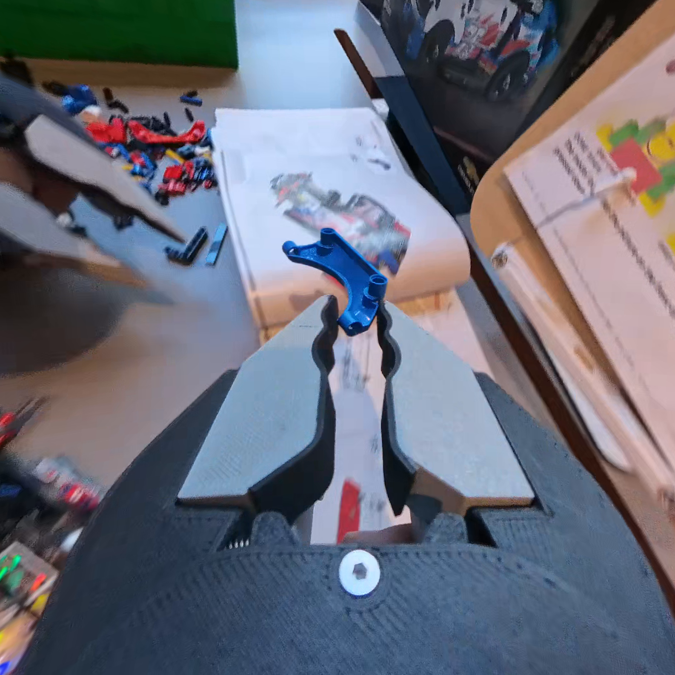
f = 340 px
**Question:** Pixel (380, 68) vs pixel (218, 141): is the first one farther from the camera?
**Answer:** Yes

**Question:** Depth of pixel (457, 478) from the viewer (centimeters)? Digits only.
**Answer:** 6.6

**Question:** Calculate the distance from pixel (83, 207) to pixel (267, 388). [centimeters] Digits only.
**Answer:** 35.1

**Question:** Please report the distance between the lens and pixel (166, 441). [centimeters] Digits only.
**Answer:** 7.6

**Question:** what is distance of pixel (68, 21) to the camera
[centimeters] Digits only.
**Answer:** 37.9

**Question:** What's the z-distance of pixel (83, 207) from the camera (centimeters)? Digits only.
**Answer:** 33.2

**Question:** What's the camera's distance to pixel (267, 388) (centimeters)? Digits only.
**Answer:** 9.0

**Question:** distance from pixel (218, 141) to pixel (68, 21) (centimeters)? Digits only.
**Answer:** 20.5

